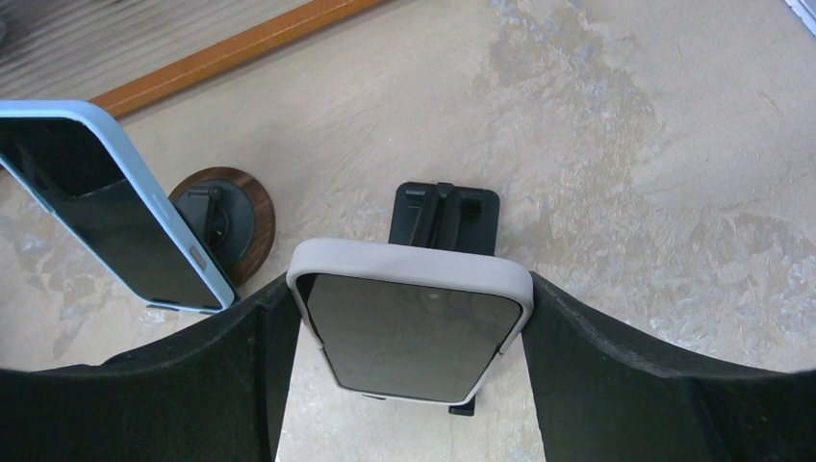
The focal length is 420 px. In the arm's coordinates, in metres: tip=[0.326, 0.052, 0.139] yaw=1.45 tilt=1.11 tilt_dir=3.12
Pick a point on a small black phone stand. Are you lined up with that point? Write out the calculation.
Small black phone stand: pixel (447, 215)
Going straight down, the gripper lands at: (411, 280)
Error right in the image ≈ 0.003 m
Error up in the image ≈ 0.048 m
Image right, in the arm's axes = (cos(yaw), sin(yaw)) = (cos(1.45), sin(1.45)) = (0.121, 0.993)
Image up, in the arm's axes = (-sin(yaw), cos(yaw)) = (-0.993, 0.121)
Move = error right * image right + error up * image up = 0.003 * (0.121, 0.993) + 0.048 * (-0.993, 0.121) = (-0.047, 0.009) m
Goal = tip + move = (0.326, 0.052) + (-0.047, 0.009) = (0.279, 0.061) m
Distance to move = sqrt((-0.047)^2 + 0.009^2) = 0.048 m
Lined up (within 0.02 m)? 0.048 >= 0.02, so no
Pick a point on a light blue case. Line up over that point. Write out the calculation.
Light blue case: pixel (162, 204)
Going straight down, the gripper lands at: (411, 280)
Error right in the image ≈ -0.136 m
Error up in the image ≈ 0.044 m
Image right, in the arm's axes = (cos(yaw), sin(yaw)) = (cos(1.45), sin(1.45)) = (0.121, 0.993)
Image up, in the arm's axes = (-sin(yaw), cos(yaw)) = (-0.993, 0.121)
Move = error right * image right + error up * image up = -0.136 * (0.121, 0.993) + 0.044 * (-0.993, 0.121) = (-0.060, -0.130) m
Goal = tip + move = (0.326, 0.052) + (-0.060, -0.130) = (0.266, -0.078) m
Distance to move = sqrt((-0.060)^2 + (-0.130)^2) = 0.143 m
Already lined up (within 0.02 m)? 0.143 >= 0.02, so no
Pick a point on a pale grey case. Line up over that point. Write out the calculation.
Pale grey case: pixel (408, 337)
Going straight down, the gripper lands at: (411, 280)
Error right in the image ≈ -0.002 m
Error up in the image ≈ -0.020 m
Image right, in the arm's axes = (cos(yaw), sin(yaw)) = (cos(1.45), sin(1.45)) = (0.121, 0.993)
Image up, in the arm's axes = (-sin(yaw), cos(yaw)) = (-0.993, 0.121)
Move = error right * image right + error up * image up = -0.002 * (0.121, 0.993) + (-0.020) * (-0.993, 0.121) = (0.020, -0.004) m
Goal = tip + move = (0.326, 0.052) + (0.020, -0.004) = (0.346, 0.048) m
Distance to move = sqrt(0.020^2 + (-0.004)^2) = 0.02040 m
Already lined up (within 0.02 m)? 0.02040 >= 0.02, so no
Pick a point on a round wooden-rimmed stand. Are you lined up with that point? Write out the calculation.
Round wooden-rimmed stand: pixel (245, 206)
Going straight down, the gripper lands at: (411, 280)
Error right in the image ≈ -0.144 m
Error up in the image ≈ 0.067 m
Image right, in the arm's axes = (cos(yaw), sin(yaw)) = (cos(1.45), sin(1.45)) = (0.121, 0.993)
Image up, in the arm's axes = (-sin(yaw), cos(yaw)) = (-0.993, 0.121)
Move = error right * image right + error up * image up = -0.144 * (0.121, 0.993) + 0.067 * (-0.993, 0.121) = (-0.084, -0.135) m
Goal = tip + move = (0.326, 0.052) + (-0.084, -0.135) = (0.242, -0.083) m
Distance to move = sqrt((-0.084)^2 + (-0.135)^2) = 0.159 m
Lined up (within 0.02 m)? 0.159 >= 0.02, so no
